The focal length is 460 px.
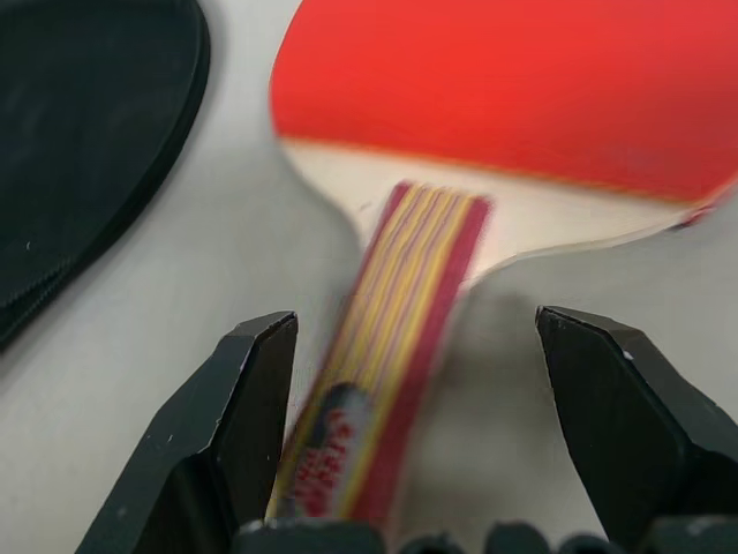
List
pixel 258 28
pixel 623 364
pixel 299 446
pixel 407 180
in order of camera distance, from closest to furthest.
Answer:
pixel 623 364
pixel 299 446
pixel 407 180
pixel 258 28

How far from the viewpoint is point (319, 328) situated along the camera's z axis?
0.404 ft

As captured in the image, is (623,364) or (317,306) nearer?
(623,364)

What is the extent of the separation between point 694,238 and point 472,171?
55 mm

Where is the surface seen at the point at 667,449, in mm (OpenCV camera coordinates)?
(42, 24, 61)

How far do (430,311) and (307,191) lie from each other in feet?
0.20

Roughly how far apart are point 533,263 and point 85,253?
13.9 centimetres

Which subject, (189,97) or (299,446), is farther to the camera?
(189,97)

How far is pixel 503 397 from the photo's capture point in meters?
0.10

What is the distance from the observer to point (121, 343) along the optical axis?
0.448ft

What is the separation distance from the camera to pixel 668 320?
0.327 ft

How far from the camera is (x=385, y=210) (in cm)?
12.0

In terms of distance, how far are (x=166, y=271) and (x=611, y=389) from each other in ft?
0.41

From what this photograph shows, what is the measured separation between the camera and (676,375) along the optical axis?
0.224 ft

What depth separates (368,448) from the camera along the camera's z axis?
94 millimetres

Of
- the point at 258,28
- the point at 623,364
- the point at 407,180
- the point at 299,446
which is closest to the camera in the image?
the point at 623,364

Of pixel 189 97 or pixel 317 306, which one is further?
pixel 189 97

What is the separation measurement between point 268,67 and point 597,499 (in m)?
0.17

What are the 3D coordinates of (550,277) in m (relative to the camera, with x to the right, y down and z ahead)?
(0.046, 0.000, 0.111)

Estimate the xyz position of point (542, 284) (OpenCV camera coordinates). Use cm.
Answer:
(4.4, 0.2, 11.1)

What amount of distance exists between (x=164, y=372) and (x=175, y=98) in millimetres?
101

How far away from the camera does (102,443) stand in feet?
0.41

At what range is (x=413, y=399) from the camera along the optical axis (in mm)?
98
